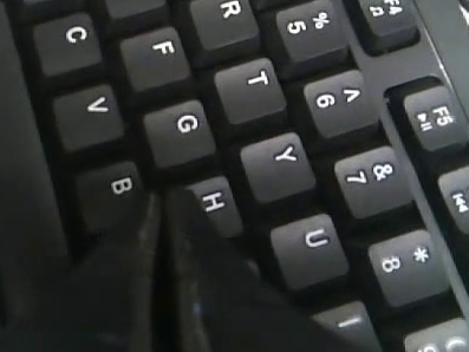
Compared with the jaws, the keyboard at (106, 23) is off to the left.
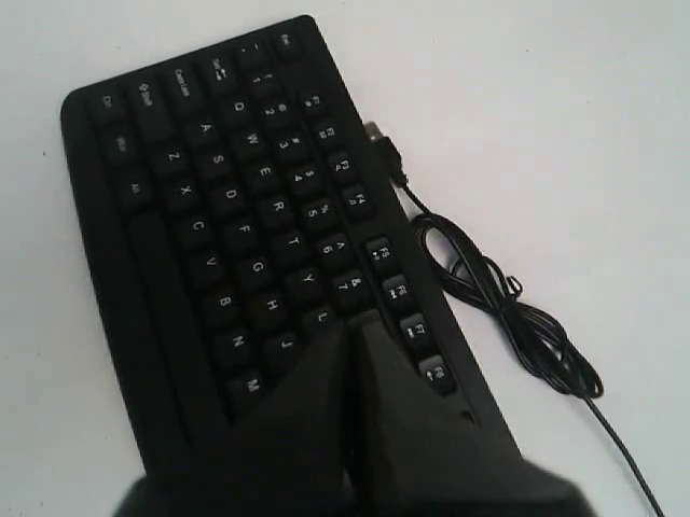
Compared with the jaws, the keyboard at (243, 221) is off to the left.
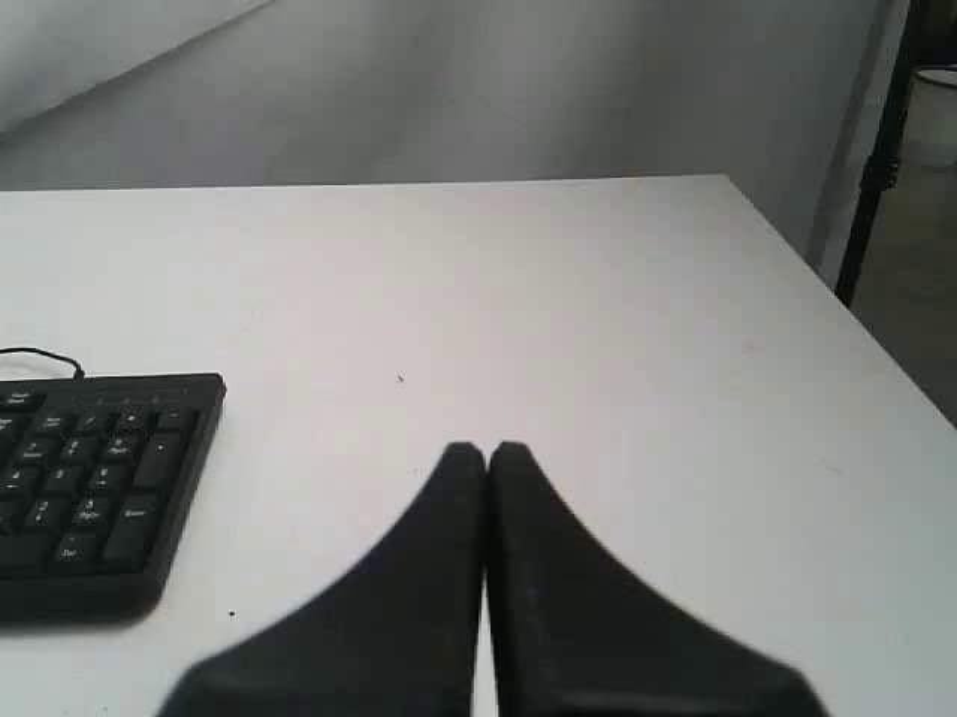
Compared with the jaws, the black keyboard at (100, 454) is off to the left.
